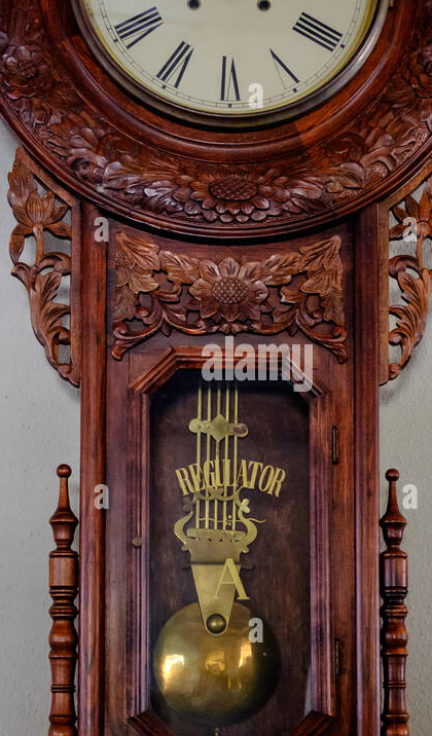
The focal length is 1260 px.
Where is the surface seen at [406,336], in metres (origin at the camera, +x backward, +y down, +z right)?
(-1.56, -0.04, 0.24)

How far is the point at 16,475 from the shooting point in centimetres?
160

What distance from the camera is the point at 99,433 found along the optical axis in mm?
1501

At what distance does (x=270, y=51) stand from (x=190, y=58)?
10 centimetres

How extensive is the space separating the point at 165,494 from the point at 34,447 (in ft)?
0.68

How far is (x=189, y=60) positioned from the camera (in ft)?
5.15

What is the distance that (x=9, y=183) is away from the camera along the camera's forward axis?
1591 millimetres

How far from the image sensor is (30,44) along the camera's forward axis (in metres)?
1.56

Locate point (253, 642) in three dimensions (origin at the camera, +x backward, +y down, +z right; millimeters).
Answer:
(-1458, 321, 44)

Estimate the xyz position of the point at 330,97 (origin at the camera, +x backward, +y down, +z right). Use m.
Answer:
(-1.56, -0.33, 0.14)

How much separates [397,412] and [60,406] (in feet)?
1.41

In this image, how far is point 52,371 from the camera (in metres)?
1.61

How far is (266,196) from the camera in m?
1.53

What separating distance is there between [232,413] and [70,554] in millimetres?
253

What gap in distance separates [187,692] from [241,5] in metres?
0.84

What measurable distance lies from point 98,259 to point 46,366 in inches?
6.4

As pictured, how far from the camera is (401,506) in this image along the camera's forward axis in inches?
62.7

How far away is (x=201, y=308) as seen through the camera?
1524mm
